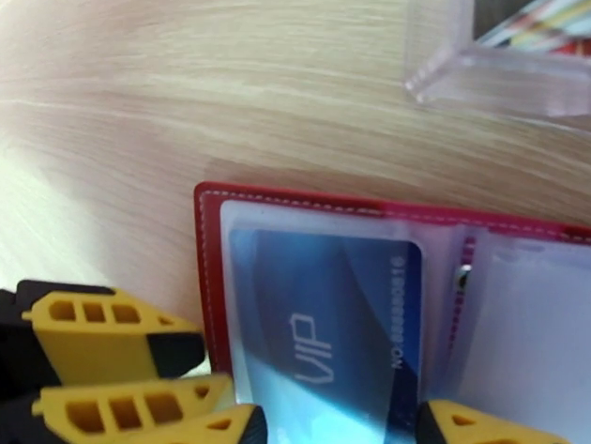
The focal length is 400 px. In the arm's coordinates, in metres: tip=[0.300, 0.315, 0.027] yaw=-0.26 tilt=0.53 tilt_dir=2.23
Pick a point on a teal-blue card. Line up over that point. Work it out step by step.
Teal-blue card: at (324, 305)
Going straight down, the gripper lands at: (357, 405)
Offset right in the image ≈ -0.008 m
Offset up in the image ≈ 0.028 m
Image right, in the arm's axes = (cos(yaw), sin(yaw)) = (cos(-0.26), sin(-0.26)) = (0.966, -0.257)
Image up, in the arm's axes = (-sin(yaw), cos(yaw)) = (0.257, 0.966)
Move = offset right × image right + offset up × image up = -0.008 × (0.966, -0.257) + 0.028 × (0.257, 0.966) = (-0.001, 0.029) m
Goal = tip + move = (0.300, 0.315) + (-0.001, 0.029) = (0.299, 0.344) m
Length of the move = √((-0.001)² + 0.029²) = 0.029 m
Lined up already (within 0.02 m)? 0.029 ≥ 0.02, so no
